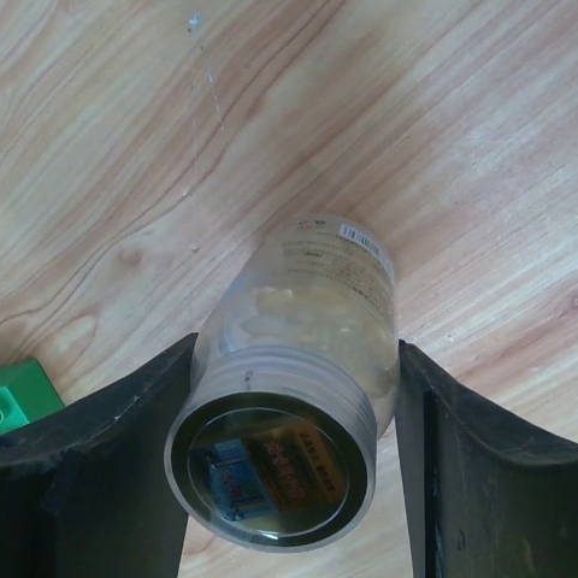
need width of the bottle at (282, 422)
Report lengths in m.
0.048 meters

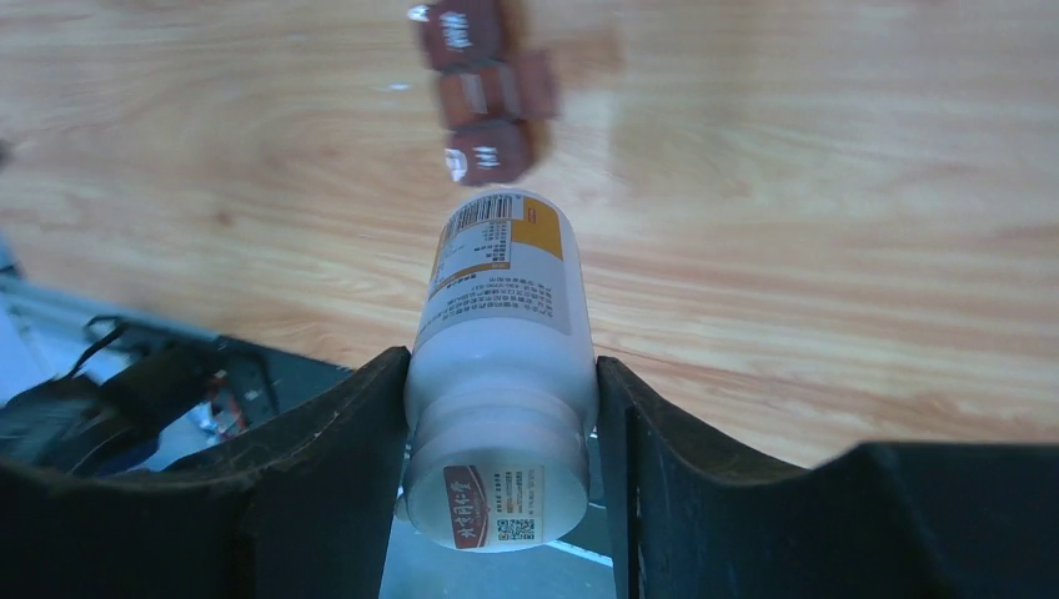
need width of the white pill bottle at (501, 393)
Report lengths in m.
0.043 meters

